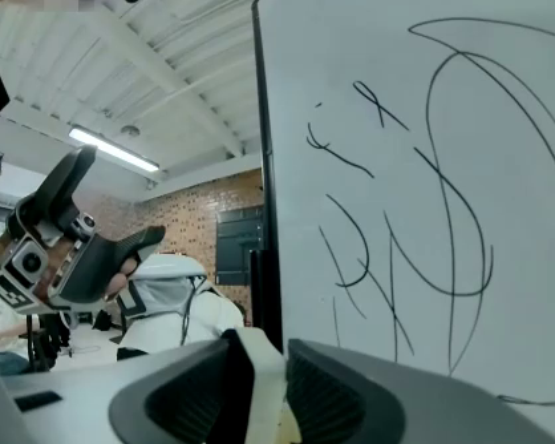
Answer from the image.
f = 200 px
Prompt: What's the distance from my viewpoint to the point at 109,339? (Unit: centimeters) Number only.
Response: 241.5

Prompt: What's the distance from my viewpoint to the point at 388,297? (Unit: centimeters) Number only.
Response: 11.0

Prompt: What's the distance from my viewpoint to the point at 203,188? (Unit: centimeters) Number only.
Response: 296.5

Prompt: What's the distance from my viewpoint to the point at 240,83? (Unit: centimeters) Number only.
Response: 183.6

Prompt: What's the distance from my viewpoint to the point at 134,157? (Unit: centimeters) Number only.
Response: 205.1

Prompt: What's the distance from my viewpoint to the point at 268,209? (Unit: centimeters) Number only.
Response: 22.4

